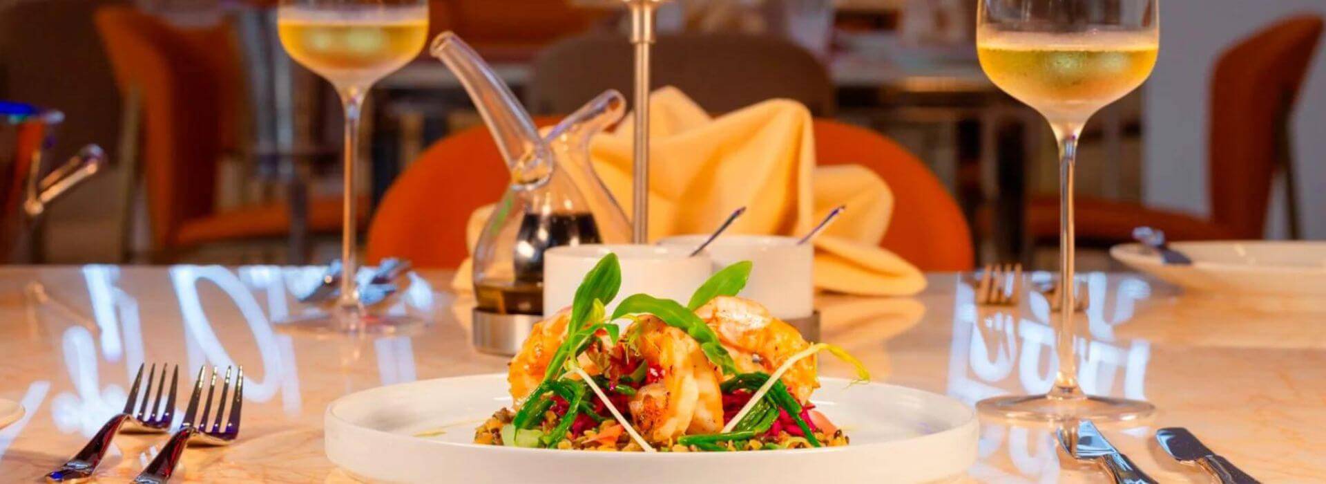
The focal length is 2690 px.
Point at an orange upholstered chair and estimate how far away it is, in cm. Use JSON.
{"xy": [484, 180], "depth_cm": 237.3}
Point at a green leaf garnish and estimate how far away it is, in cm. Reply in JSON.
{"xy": [586, 310], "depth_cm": 112.9}
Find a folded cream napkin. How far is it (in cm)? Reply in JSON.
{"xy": [756, 183], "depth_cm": 189.5}
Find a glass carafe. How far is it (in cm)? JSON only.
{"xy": [534, 186], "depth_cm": 159.5}
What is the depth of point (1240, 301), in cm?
182.9
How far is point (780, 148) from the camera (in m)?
1.906
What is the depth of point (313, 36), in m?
1.726
